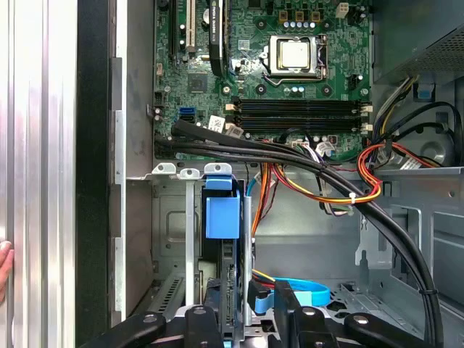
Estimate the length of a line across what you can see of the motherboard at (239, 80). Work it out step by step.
Actual size ~ 24.6 cm
Opposite edges: (154, 80), (369, 80)
Size in pixels = 369 - 154 = 215 px
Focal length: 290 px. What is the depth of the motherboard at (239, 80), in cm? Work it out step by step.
Depth = focal length * actual size / size in pixels = 290 * 24.6 / 215 = 33.2 cm
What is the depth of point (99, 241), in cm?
16.4
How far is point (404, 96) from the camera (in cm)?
31.1
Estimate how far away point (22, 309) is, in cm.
33.7
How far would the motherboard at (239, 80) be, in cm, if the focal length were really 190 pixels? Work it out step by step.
Depth = focal length * actual size / size in pixels = 190 * 24.6 / 215 = 21.7 cm
